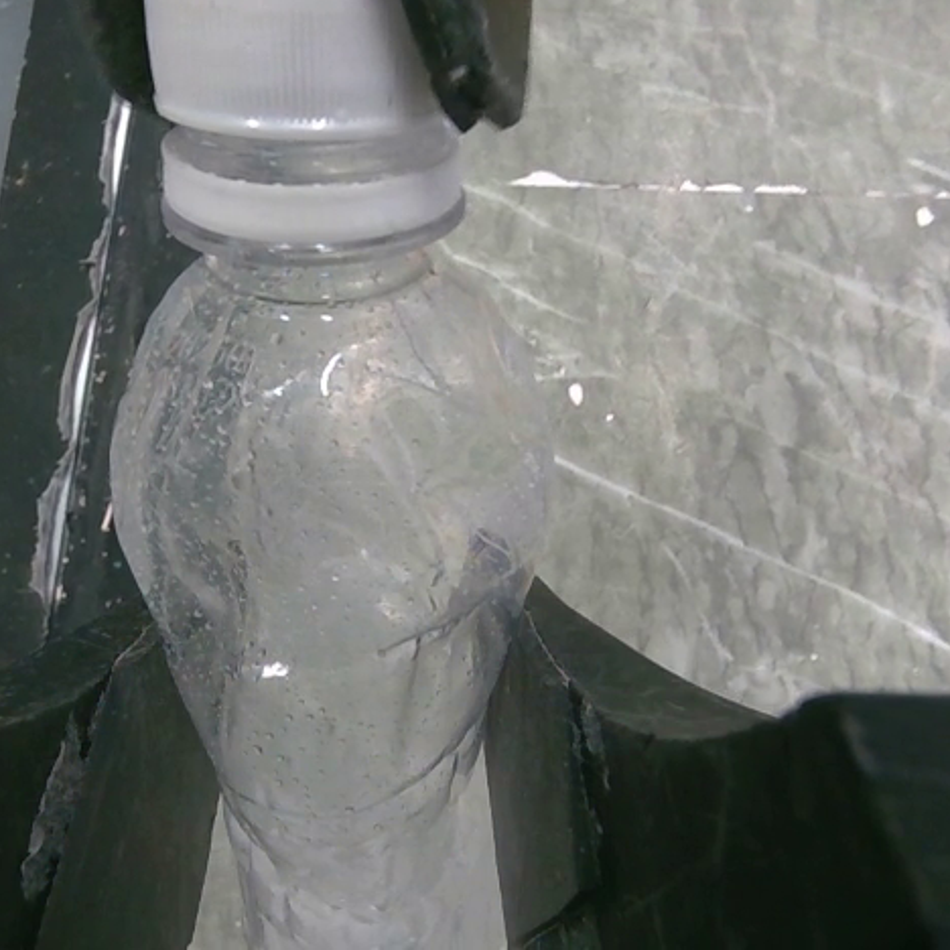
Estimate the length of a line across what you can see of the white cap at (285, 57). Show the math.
Actual size ≈ 2.5 cm
Endpoints: (151, 57), (419, 57)
Size in the image = 419 − 151 = 268 px
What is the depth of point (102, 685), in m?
0.081
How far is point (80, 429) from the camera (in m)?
0.327
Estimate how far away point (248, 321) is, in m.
0.082
